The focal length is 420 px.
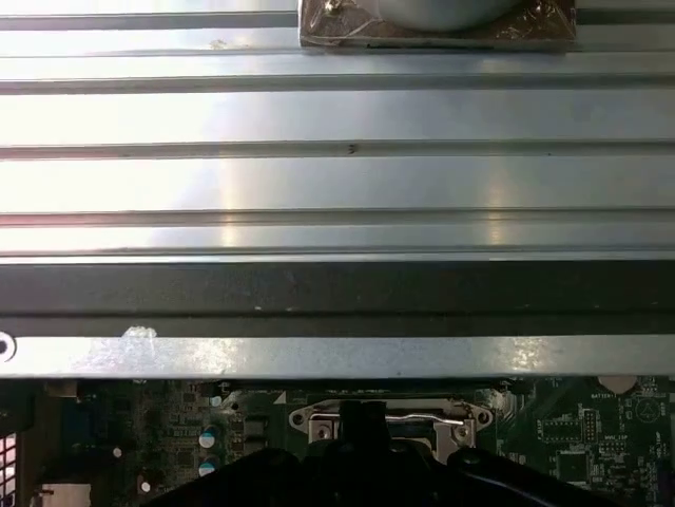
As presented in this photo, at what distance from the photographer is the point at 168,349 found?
6.7cm

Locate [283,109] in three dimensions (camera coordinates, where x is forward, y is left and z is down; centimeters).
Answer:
(24.5, 3.0, -8.7)

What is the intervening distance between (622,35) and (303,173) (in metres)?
0.208

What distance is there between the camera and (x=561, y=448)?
211mm

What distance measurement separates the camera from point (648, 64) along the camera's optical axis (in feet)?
0.806

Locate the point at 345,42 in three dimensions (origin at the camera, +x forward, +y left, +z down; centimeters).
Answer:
(24.0, -0.6, -12.4)

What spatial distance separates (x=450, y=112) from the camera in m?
0.245

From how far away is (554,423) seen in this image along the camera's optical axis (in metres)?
0.211

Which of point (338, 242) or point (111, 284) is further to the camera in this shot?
point (338, 242)

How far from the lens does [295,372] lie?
2.63 inches

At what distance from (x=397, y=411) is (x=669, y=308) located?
16.0cm

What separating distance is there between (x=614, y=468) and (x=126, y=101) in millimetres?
333

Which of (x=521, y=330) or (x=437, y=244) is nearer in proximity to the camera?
(x=521, y=330)

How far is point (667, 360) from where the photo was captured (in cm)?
6.7

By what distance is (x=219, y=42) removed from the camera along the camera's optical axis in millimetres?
248

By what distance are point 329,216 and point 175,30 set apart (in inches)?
5.73

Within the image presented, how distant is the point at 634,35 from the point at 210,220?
27.4 centimetres

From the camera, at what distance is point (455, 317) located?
6.8 cm

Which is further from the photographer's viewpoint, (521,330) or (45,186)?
(45,186)

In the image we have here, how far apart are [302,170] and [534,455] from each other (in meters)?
0.196

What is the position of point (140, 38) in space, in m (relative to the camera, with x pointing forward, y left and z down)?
(0.248, 0.116, -0.132)
